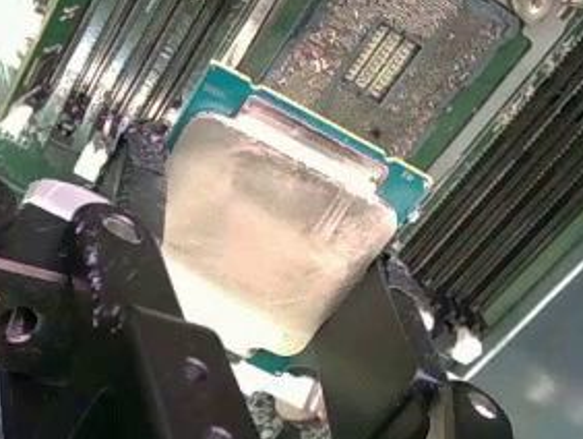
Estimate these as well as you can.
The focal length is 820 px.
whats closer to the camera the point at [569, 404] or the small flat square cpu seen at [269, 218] the small flat square cpu seen at [269, 218]
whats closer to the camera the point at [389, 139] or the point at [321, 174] the point at [321, 174]
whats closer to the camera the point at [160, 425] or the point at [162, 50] the point at [160, 425]
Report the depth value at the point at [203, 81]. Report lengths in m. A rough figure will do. 0.14m
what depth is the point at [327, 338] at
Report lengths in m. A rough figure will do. 0.15m
